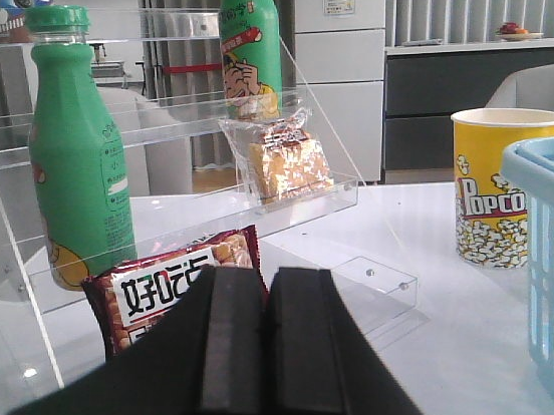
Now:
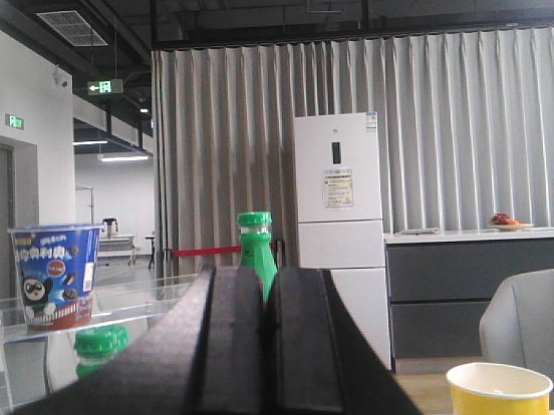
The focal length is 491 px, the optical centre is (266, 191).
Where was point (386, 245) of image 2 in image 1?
[387, 56]
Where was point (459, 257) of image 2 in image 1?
[461, 68]
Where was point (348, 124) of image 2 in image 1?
out of view
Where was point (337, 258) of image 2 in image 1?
[335, 71]
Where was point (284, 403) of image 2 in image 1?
on the gripper
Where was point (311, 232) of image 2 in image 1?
[308, 43]
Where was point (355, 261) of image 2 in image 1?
[353, 74]
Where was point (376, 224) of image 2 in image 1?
[378, 33]
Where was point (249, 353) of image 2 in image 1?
on the gripper
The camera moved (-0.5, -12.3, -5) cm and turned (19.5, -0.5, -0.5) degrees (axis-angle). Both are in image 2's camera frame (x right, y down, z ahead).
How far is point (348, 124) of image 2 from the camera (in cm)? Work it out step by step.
Match in image 1: out of view, so can't triangulate
Estimated depth ≈ 370.1 cm
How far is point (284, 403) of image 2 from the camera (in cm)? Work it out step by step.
Match in image 1: it moves with the camera, so can't triangulate
Estimated depth ≈ 7.2 cm
